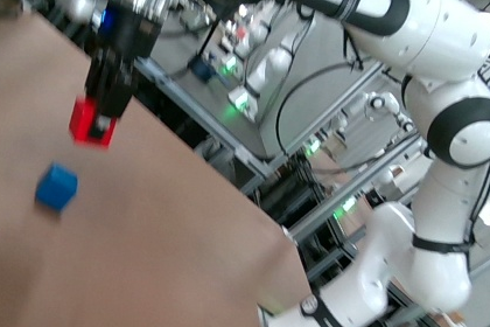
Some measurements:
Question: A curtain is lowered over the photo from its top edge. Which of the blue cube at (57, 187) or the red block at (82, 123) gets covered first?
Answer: the red block

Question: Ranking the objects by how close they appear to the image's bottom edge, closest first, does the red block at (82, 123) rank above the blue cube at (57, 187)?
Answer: no

